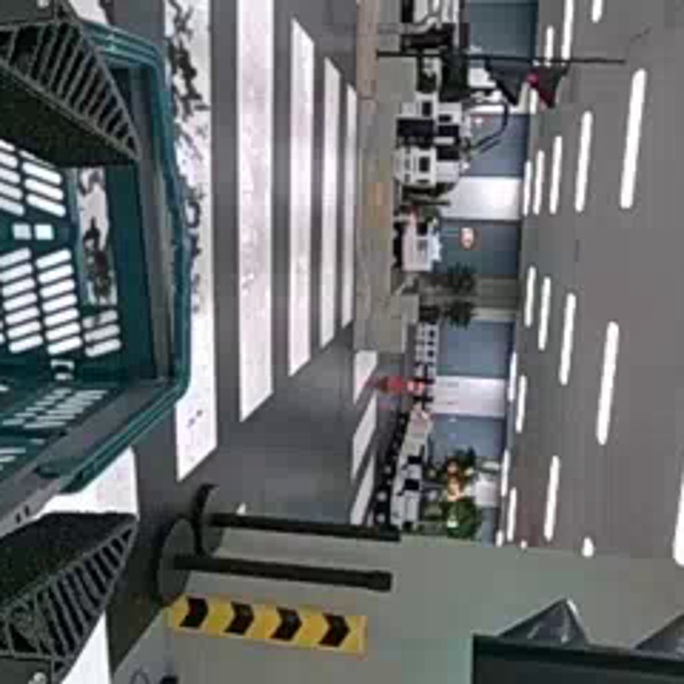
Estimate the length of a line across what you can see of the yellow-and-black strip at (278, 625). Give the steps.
Real size ≈ 79.6 cm
Edges: (166, 612), (364, 636)
Size in the image = √((364 - 166)² + (636 - 612)²) = 199 px
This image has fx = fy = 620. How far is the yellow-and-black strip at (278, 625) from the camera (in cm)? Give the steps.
Depth = focal length · real size / size in the image = 620 · 79.6 / 199 = 248.0 cm
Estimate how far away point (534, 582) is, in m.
2.73
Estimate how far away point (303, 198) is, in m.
4.18
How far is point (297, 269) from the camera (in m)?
4.12
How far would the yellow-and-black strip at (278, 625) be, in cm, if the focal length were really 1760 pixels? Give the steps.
Depth = focal length · real size / size in the image = 1760 · 79.6 / 199 = 704.0 cm
